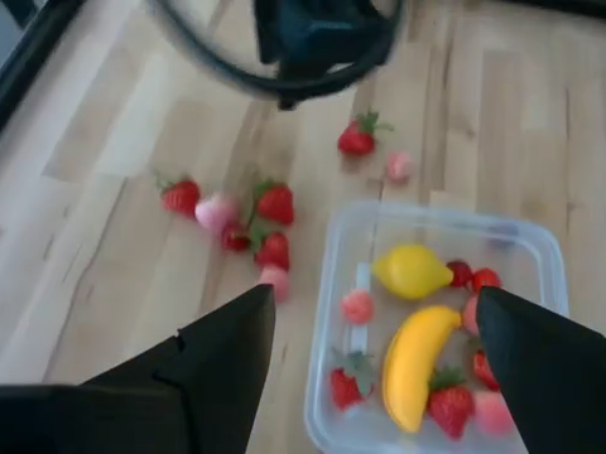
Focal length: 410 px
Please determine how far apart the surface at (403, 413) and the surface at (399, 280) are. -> 3.7 in
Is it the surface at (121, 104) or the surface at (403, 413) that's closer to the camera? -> The surface at (403, 413)
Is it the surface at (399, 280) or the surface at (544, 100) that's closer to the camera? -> The surface at (399, 280)
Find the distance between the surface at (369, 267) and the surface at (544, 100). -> 10.9 in
